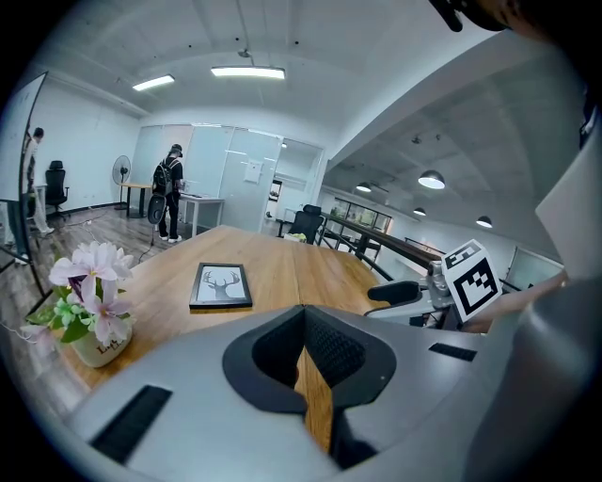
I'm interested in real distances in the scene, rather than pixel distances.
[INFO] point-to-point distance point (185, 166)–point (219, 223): 1.73 m.
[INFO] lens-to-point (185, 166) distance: 2.70 m.
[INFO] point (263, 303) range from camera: 0.36 m.
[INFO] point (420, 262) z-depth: 0.60 m.
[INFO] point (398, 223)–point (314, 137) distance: 5.04 m.
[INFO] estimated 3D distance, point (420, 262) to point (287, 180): 3.78 m.
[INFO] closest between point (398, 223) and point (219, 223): Point (219, 223).
